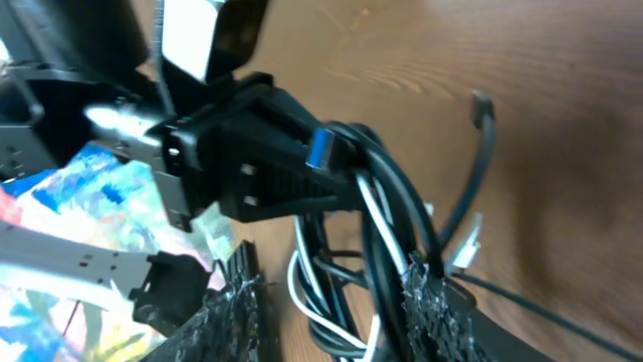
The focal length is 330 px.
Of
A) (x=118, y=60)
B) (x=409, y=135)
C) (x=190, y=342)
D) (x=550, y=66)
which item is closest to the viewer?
(x=190, y=342)

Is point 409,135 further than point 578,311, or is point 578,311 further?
point 409,135

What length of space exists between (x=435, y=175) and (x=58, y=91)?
32.4cm

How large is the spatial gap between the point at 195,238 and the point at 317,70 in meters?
0.62

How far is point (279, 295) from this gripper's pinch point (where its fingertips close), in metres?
0.40

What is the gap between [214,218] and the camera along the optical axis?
1.00 m

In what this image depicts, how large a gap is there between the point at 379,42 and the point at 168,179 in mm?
638

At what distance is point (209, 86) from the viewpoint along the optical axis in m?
0.17

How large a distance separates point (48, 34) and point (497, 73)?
38.9 centimetres

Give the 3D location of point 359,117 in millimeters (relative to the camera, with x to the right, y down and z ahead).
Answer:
(72, -110, 576)

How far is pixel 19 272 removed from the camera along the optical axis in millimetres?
335

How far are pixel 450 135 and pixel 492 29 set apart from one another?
0.16 meters

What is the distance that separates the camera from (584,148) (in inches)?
9.48

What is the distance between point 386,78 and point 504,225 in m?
0.38

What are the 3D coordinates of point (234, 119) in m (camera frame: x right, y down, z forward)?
(-0.041, -0.029, 0.160)

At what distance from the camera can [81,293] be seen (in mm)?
352

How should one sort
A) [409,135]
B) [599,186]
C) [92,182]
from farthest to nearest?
[92,182]
[409,135]
[599,186]

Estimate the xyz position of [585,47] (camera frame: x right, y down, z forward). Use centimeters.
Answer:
(23.7, -11.7, 28.7)

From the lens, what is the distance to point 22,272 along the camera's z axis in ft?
1.10

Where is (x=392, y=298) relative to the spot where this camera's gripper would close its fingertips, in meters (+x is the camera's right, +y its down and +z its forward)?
(0.024, 0.003, 0.010)

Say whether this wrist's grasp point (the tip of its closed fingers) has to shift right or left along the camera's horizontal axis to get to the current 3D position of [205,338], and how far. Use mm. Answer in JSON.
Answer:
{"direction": "left", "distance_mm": 22}

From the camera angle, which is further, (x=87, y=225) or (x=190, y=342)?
(x=87, y=225)

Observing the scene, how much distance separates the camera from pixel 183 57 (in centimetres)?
14.1

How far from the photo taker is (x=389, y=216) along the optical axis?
119mm

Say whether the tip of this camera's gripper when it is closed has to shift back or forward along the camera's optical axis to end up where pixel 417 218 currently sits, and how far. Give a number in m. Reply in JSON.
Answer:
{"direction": "forward", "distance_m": 0.021}

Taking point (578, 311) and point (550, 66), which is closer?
point (578, 311)

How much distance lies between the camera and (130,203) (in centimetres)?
91.8
